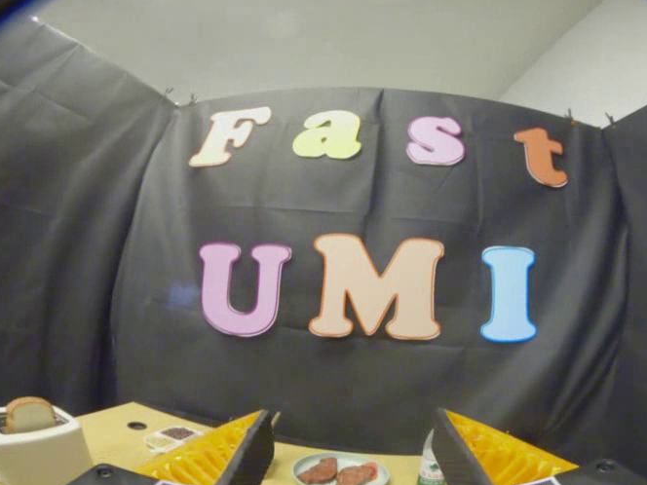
[INFO] the pale plate at (342, 477)-to-spot at pixel (206, 269) depth gap (inches): 19.6
[INFO] the small bottle at (429, 467)-to-spot at pixel (436, 244) depth gap (inches): 18.9
[INFO] the spot at pixel (337, 419)-to-spot at pixel (371, 234) depth gap (inches): 6.9
[INFO] the small dish at (172, 436)-to-spot at pixel (563, 251) depth gap (inches): 10.7
[INFO] the spot at pixel (355, 424) distance from viewpoint (inches): 29.5
[INFO] the spot at pixel (433, 234) camera range (inches): 35.8
[INFO] measured distance the spot at pixel (433, 234) to the small bottle at (429, 467) (inches): 28.2
